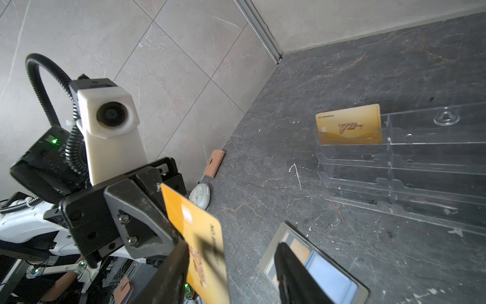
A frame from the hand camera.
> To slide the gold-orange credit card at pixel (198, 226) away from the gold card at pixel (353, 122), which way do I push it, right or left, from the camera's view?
left
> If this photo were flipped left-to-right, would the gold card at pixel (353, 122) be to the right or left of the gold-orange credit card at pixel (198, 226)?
left
